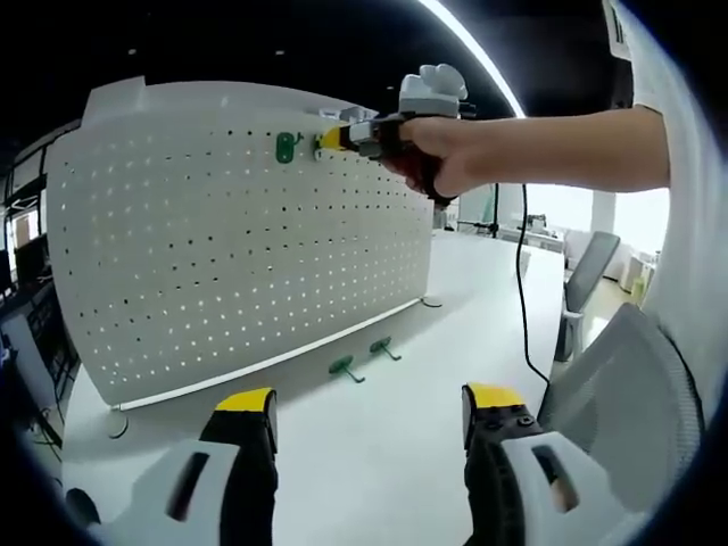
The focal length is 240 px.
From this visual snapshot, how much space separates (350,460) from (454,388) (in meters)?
0.18

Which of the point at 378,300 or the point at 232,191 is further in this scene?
the point at 378,300

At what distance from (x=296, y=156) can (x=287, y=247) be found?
0.420 ft

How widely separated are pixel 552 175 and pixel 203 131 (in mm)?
358

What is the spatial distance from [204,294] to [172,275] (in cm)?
4.9

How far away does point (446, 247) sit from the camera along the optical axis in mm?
1317

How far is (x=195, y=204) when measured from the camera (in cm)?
21.6

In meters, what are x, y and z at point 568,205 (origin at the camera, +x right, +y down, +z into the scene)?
(4.427, -1.597, 3.726)

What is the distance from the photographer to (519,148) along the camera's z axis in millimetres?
145

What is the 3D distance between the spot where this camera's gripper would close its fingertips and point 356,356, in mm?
268

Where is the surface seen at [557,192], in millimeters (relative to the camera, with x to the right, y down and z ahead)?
(4258, -1897, 3853)

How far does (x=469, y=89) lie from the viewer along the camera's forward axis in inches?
100.85

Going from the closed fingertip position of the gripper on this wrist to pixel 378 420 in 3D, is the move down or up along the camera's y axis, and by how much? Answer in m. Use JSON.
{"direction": "down", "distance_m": 0.121}

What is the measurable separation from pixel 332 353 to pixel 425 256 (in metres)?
0.33

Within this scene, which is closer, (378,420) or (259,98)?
(378,420)

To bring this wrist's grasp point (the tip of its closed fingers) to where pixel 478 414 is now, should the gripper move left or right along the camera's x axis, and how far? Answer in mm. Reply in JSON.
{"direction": "right", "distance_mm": 46}

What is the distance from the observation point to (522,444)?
5.1 centimetres

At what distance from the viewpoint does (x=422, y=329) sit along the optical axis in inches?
18.43

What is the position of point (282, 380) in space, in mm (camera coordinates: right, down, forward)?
(-122, 149, 313)

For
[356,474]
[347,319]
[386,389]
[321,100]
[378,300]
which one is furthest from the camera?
[321,100]

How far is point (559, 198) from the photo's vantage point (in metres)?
3.86

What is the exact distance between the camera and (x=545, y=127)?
12.6 cm

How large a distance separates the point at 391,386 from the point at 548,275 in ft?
3.14

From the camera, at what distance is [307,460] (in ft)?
0.63

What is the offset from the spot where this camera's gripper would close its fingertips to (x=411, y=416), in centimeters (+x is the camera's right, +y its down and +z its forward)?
(5.7, 12.1, 13.5)

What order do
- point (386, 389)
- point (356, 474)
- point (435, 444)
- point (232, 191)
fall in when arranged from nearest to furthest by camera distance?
point (356, 474) → point (435, 444) → point (232, 191) → point (386, 389)

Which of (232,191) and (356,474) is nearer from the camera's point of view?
(356,474)
